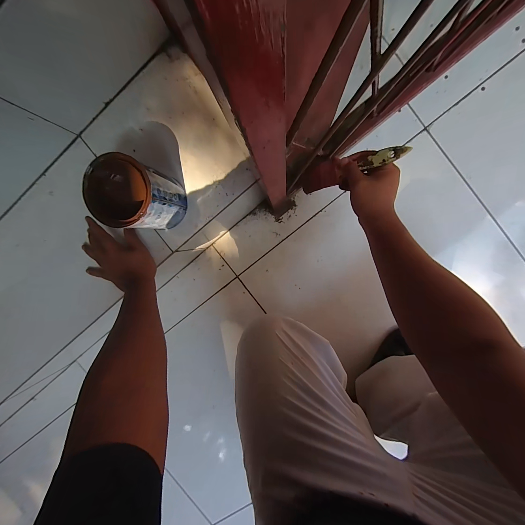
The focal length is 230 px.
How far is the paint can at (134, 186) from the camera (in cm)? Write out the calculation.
Edges: (81, 192), (185, 192)
Physical span parallel to the image plane ≈ 17.4 cm
Span in pixels = 185 - 81 = 104 px
Depth = focal length · physical span / span in pixels = 230 · 17.4 / 104 = 38.5 cm
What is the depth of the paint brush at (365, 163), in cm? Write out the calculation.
Edges: (302, 178), (411, 149)
Physical span parallel to the image plane ≈ 19.7 cm
Span in pixels = √((411 - 302)² + (178 - 149)²) = 113 px
Depth = focal length · physical span / span in pixels = 230 · 19.7 / 113 = 40.1 cm
